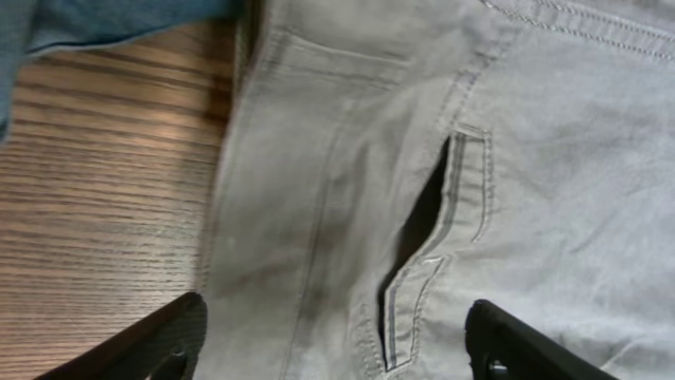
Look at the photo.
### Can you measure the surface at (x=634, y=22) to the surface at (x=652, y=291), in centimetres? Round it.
~19 cm.

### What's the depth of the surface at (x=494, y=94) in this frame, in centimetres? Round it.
~16 cm.

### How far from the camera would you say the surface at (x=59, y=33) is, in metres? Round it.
~0.10 m.

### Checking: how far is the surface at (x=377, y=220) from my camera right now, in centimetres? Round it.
~17 cm.

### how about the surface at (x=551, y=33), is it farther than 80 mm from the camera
Yes.

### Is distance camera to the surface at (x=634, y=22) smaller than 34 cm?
Yes.

